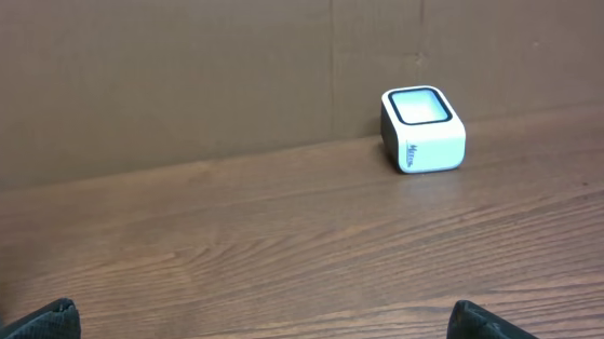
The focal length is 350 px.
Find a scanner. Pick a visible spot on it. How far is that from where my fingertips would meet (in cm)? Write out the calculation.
Where the fingertips would meet: at (256, 320), depth ~ 9.5 cm
Scanner: at (423, 130), depth ~ 46.8 cm
Ahead = object depth - fingertip depth = 46.8 - 9.5 = 37.3 cm
Right of the fingertips ~ 22.0 cm
Down from the fingertips ~ -12.3 cm
Distance = sqrt(ahead**2 + right**2 + down**2) = sqrt(37.3**2 + 22.0**2 + (-12.3)**2) = 45.0 cm
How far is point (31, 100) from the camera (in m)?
0.57
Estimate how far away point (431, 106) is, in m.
0.50
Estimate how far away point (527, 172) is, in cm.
45.6
